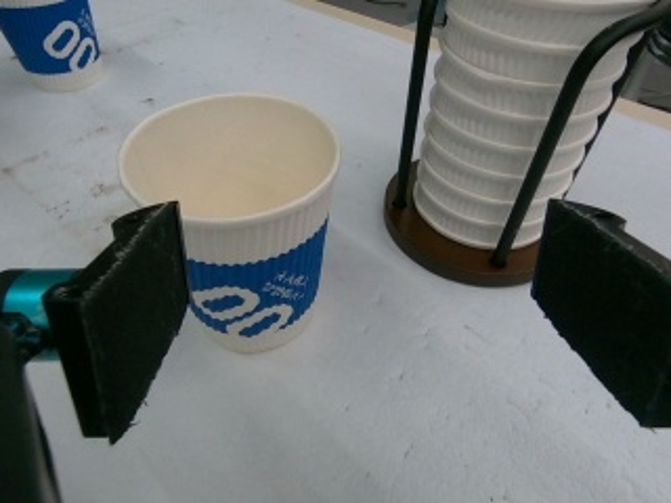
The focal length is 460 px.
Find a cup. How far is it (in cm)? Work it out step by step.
Pixel: (233, 154)
Edges: (196, 101), (311, 310)
Size in pixels = √((311 - 196)² + (310 - 101)²) = 239 px
Actual size ≈ 9.9 cm
Distance from the camera = focal length × actual size / size in pixels = 460 × 9.9 / 239 = 19.1 cm
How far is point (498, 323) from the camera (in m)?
0.219
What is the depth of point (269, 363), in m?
0.203
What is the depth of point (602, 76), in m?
0.175
